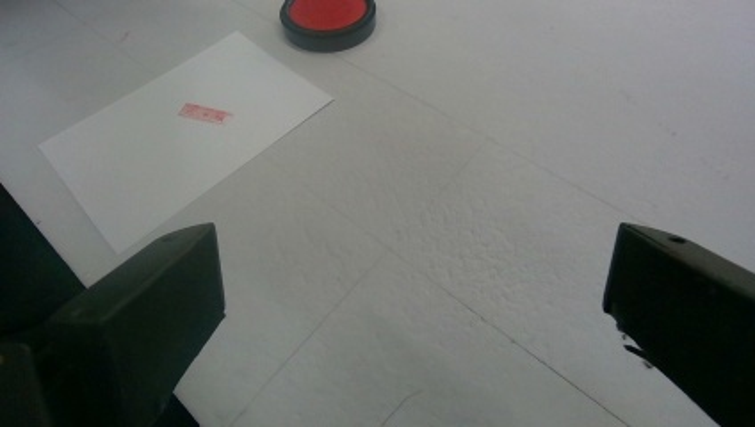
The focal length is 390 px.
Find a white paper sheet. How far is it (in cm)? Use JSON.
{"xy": [143, 155], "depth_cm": 22.6}
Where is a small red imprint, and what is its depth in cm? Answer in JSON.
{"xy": [194, 111], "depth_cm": 24.3}
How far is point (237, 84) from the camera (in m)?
0.26
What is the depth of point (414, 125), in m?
0.23
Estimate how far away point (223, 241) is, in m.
0.20
